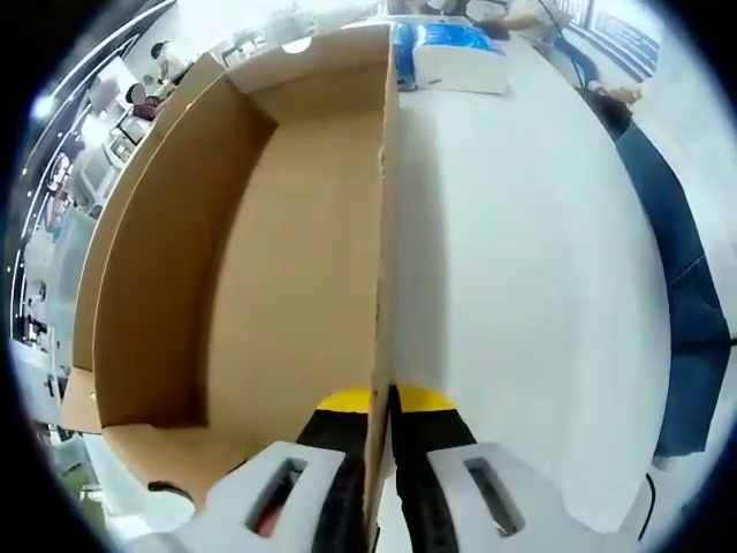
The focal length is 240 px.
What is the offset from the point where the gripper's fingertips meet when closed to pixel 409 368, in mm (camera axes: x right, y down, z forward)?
(19, -2, 3)

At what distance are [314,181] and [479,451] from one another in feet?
0.611

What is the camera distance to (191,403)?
0.127 metres

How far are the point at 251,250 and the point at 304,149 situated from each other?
0.324 ft

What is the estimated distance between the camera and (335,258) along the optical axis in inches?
5.82

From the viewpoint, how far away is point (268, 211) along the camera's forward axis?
166 mm

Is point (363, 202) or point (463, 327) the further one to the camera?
point (363, 202)

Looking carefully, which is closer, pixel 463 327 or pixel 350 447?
pixel 350 447

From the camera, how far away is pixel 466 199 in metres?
0.154

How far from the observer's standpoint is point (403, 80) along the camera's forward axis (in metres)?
0.188

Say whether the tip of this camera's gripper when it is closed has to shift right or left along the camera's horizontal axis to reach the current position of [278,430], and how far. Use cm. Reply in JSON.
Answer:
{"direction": "left", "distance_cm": 6.0}

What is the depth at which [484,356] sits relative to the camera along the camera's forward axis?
12.3 centimetres

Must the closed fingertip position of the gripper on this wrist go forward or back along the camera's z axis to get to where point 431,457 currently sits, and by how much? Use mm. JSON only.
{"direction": "back", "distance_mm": 68}

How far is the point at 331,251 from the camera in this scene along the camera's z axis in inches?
5.89

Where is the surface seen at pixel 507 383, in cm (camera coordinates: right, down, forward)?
(7.3, 5.9, 11.6)

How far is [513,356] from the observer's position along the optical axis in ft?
0.395

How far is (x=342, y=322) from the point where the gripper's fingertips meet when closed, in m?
0.035

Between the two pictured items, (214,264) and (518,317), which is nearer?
(518,317)

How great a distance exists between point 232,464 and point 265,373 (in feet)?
0.241

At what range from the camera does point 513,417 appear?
10.9 centimetres

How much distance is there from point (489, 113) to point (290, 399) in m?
0.291

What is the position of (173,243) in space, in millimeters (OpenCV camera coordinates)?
(-148, -26, 126)

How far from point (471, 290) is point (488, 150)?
0.123m

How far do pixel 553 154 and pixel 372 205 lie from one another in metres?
0.177

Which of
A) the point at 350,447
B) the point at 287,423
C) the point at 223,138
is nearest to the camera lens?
the point at 350,447

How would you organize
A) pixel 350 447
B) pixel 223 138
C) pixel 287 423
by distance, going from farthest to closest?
pixel 223 138, pixel 287 423, pixel 350 447

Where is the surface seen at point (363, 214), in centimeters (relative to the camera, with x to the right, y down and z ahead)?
(-1.1, -4.2, 15.4)
